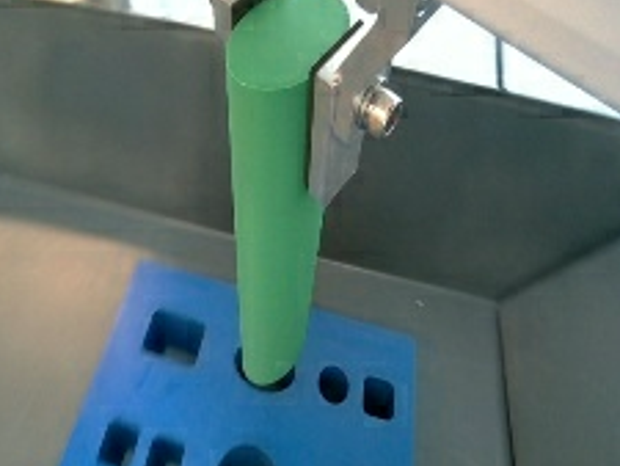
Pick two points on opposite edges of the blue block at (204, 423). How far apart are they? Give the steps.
Real span ~ 23.2 cm
Endpoints: (78, 423), (411, 423)
Span in pixels = 411 - 78 = 333 px
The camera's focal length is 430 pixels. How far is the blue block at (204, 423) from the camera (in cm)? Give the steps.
Distance from the camera = focal length * real span / span in pixels = 430 * 23.2 / 333 = 30.0 cm
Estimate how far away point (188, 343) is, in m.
0.360
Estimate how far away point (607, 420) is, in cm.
29.9
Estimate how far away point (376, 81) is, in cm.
11.1
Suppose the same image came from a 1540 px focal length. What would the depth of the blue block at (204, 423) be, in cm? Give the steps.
Distance from the camera = focal length * real span / span in pixels = 1540 * 23.2 / 333 = 107.3 cm
